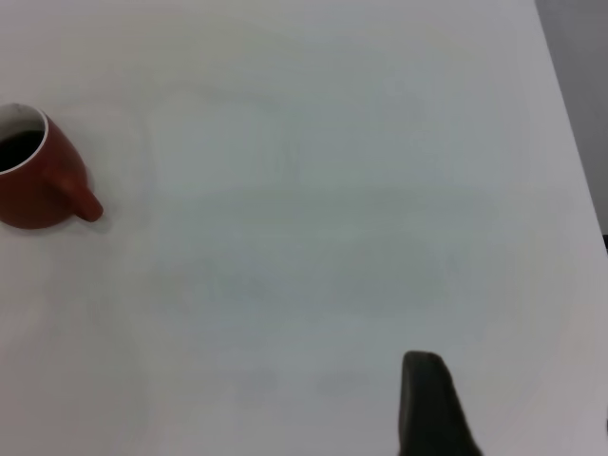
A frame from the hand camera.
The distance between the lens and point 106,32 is 665 mm.
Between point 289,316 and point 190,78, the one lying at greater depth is point 190,78.
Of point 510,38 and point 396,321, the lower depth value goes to point 396,321.
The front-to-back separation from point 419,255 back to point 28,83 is 101 mm.
